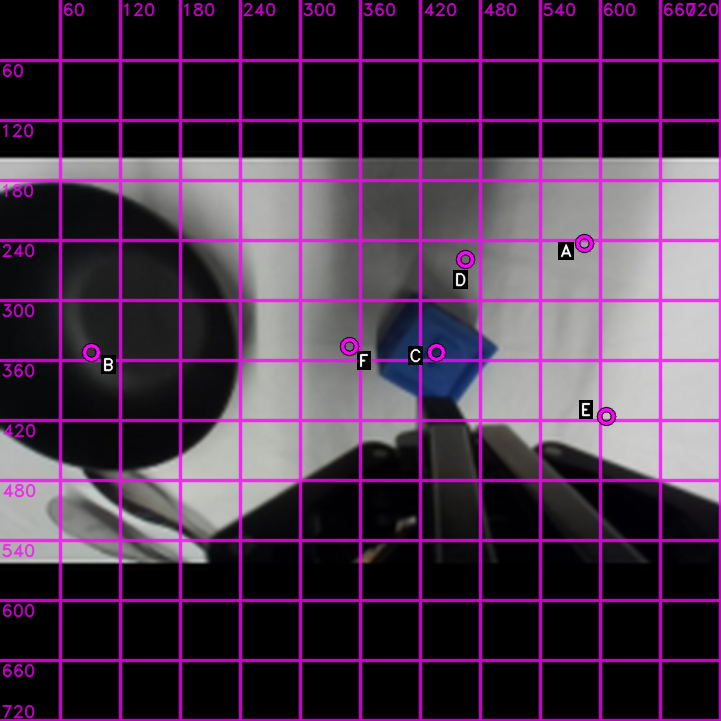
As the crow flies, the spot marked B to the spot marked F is 19.2 centimetres.
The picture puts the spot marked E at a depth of 31.6 centimetres.
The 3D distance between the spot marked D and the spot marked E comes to 17.7 centimetres.
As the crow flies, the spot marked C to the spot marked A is 13.7 centimetres.
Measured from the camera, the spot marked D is 27.8 centimetres away.
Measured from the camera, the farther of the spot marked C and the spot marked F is the spot marked F.
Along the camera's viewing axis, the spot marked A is 27.6 centimetres out.
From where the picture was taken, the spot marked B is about 29.1 centimetres away.
